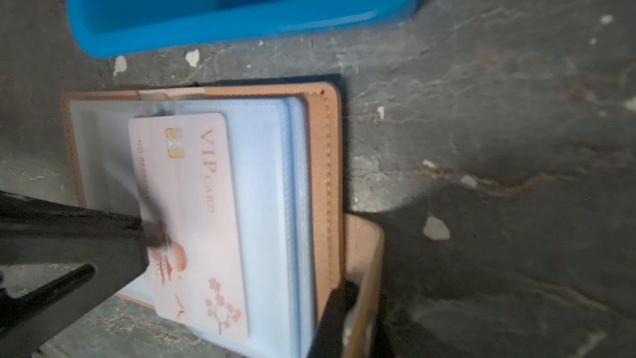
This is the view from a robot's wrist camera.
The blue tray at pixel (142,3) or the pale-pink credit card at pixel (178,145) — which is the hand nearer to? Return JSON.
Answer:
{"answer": "pale-pink credit card"}
